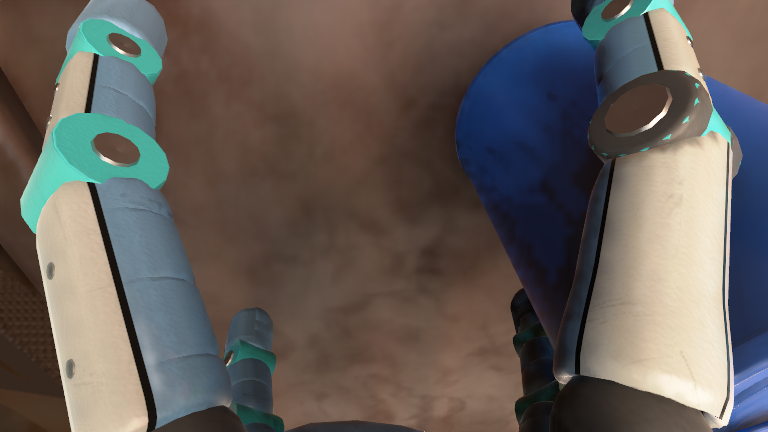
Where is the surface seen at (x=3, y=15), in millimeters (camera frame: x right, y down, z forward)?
(-103, -54, 115)

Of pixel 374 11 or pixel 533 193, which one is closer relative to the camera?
pixel 533 193

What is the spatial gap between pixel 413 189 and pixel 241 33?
0.257ft

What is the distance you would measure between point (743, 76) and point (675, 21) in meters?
0.112

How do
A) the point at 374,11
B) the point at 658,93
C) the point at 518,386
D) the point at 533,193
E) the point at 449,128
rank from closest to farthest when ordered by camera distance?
the point at 658,93 < the point at 533,193 < the point at 374,11 < the point at 449,128 < the point at 518,386

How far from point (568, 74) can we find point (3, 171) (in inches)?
6.57

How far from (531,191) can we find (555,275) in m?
0.021

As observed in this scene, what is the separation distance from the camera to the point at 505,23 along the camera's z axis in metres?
0.129

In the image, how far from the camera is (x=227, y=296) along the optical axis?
187 mm

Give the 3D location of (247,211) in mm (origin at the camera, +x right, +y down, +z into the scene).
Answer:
(-52, -2, 161)

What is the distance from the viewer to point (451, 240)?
0.589ft

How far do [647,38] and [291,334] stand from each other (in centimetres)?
18.6

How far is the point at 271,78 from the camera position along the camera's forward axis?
132 mm

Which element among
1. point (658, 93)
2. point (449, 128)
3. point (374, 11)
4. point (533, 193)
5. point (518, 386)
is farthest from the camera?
point (518, 386)

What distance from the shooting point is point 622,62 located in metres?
0.067

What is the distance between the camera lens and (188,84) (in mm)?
130

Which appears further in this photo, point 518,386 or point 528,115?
point 518,386

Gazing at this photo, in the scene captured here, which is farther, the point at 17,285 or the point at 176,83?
the point at 17,285

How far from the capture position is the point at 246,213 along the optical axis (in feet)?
0.529

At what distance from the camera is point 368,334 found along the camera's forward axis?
0.696 feet

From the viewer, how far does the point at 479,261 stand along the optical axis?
0.619 ft

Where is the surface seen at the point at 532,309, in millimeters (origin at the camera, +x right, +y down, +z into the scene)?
(51, 32, 145)

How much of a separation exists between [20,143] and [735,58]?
23.1 cm
